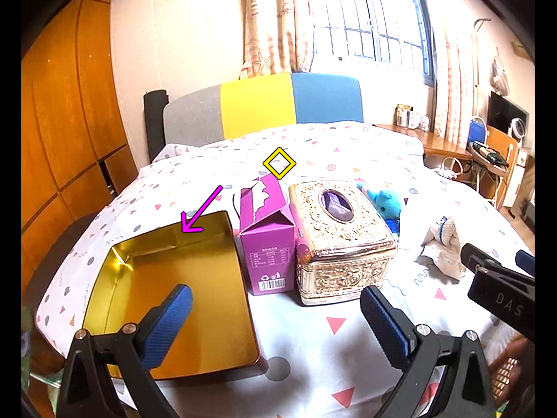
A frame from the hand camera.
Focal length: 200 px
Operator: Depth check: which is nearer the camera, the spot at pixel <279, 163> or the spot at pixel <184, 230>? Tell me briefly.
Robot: Should be the spot at pixel <184, 230>.
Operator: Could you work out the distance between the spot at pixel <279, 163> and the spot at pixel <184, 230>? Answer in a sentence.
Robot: It's about 452 mm.
